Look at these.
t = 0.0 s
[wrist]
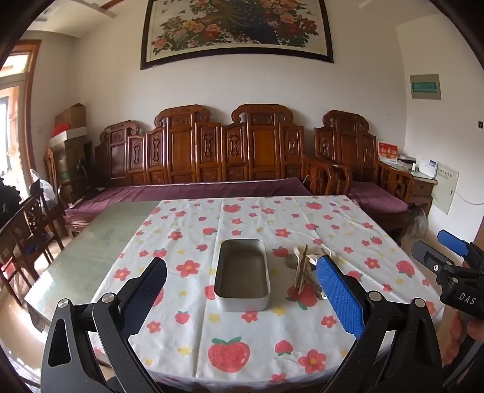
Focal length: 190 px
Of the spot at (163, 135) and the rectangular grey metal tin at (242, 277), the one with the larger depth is the spot at (163, 135).
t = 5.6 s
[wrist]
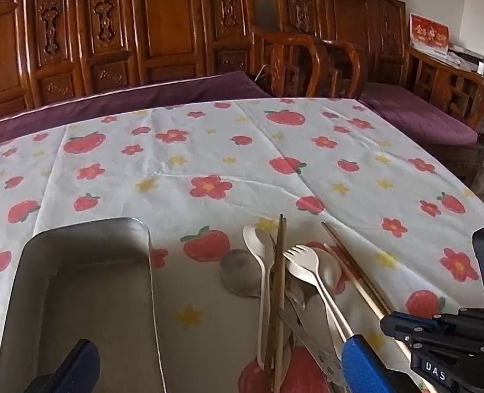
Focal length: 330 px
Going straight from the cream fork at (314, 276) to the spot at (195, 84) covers 1.0 metres.
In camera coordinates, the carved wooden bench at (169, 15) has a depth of 1.1 metres.
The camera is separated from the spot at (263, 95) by 1.1 metres.
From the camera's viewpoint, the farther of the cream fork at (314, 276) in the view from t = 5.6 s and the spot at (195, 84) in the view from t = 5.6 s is the spot at (195, 84) in the view from t = 5.6 s.
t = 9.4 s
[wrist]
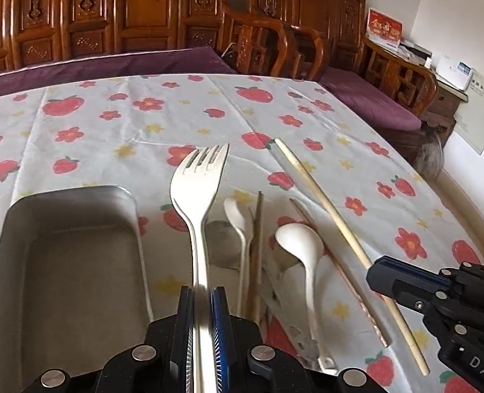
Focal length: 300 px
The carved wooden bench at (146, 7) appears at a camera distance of 1.0 metres.
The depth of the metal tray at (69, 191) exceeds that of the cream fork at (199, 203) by 0.1 metres.
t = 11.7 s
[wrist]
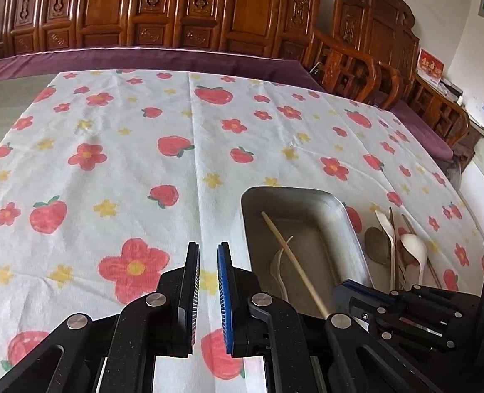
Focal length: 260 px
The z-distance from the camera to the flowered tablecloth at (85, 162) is 0.3 metres.
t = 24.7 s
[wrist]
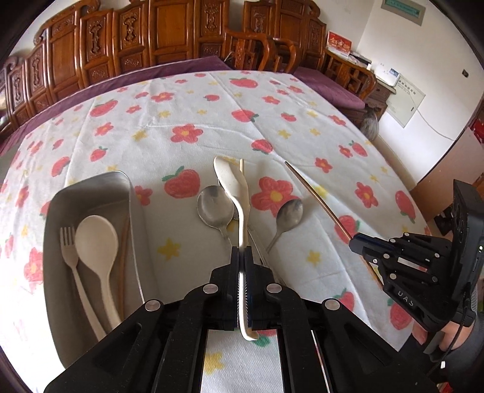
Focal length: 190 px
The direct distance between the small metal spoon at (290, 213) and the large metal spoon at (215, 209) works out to 0.1 metres.
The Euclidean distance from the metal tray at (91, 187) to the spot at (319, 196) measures 0.3 metres.
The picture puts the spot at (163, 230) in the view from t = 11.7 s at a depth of 0.3 metres.
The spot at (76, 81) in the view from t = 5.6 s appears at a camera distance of 1.1 metres.
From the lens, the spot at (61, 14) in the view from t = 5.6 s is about 1.0 metres away.
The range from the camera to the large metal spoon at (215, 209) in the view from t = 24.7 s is 0.2 metres.
